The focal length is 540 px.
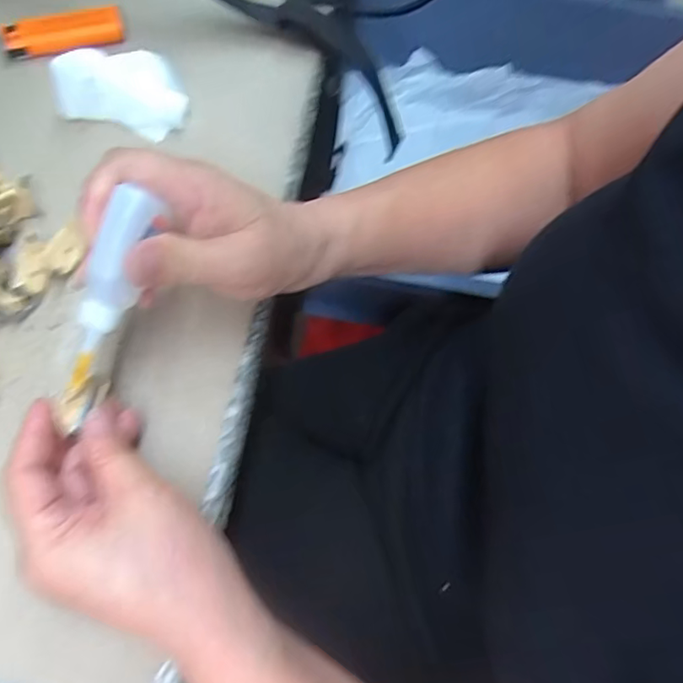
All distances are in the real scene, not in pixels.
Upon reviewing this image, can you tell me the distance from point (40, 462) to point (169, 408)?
80mm

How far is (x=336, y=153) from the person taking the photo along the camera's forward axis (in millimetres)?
488

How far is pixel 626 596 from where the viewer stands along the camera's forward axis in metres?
0.169

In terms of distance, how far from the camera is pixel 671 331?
19.5cm

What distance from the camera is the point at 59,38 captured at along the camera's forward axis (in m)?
0.358

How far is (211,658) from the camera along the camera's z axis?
190mm

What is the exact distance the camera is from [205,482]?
0.877 feet

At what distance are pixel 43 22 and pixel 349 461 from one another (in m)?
0.367

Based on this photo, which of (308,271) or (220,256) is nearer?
(220,256)

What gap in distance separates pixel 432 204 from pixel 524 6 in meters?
0.561

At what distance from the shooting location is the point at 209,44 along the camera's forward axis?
15.00 inches

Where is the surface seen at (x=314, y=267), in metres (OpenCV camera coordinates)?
(-0.017, -0.037, 0.282)

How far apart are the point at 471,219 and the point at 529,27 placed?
55.1 centimetres

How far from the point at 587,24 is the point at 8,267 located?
0.749 metres

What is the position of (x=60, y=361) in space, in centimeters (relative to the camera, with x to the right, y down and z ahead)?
(-15.5, 1.1, 27.7)

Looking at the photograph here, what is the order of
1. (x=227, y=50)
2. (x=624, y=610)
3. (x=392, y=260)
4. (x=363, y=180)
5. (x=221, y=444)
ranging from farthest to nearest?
(x=363, y=180)
(x=227, y=50)
(x=392, y=260)
(x=221, y=444)
(x=624, y=610)

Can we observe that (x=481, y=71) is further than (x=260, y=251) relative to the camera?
Yes

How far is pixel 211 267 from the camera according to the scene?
0.781ft

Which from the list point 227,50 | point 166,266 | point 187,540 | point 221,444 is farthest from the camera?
point 227,50

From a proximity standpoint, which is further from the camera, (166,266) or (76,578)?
(166,266)

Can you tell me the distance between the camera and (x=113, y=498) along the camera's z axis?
8.06 inches

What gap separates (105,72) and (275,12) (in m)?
0.128

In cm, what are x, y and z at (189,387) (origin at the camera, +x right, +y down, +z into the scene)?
(-8.5, 2.6, 28.6)
